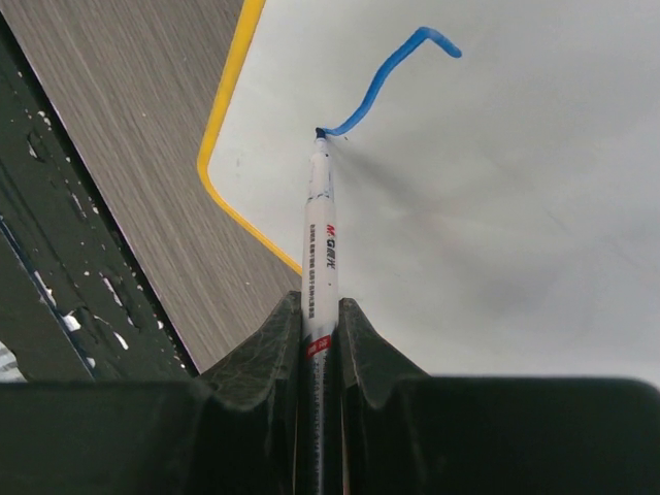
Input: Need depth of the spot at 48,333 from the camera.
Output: 11.3 inches
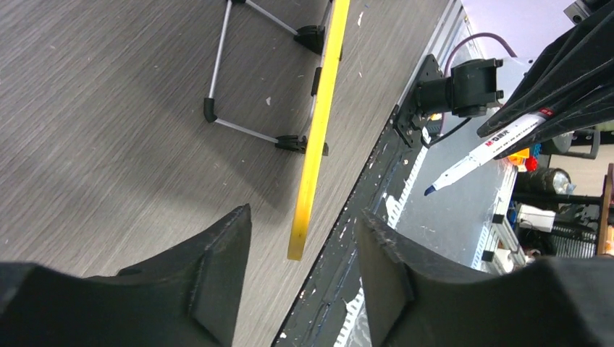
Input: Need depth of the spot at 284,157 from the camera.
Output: 15.9 inches
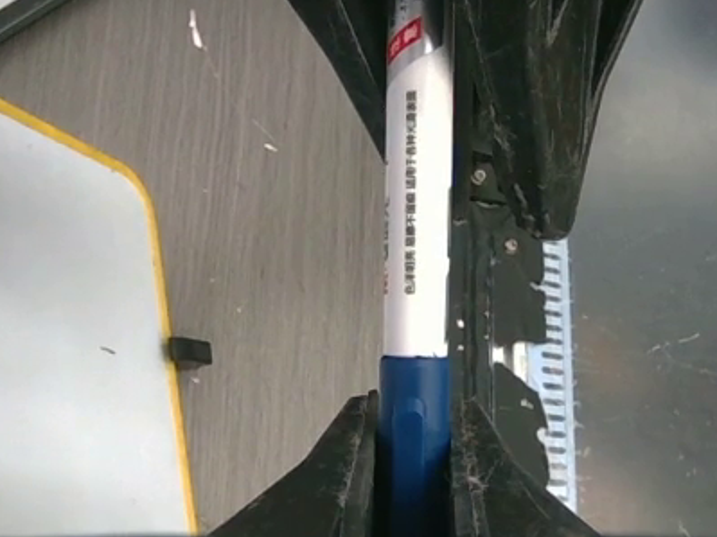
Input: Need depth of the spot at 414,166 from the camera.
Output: 4.6 inches
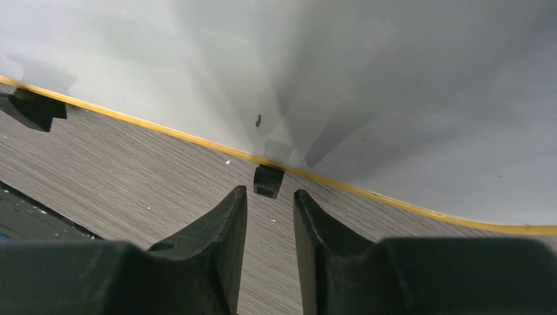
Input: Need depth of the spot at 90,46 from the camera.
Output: 5.8 inches
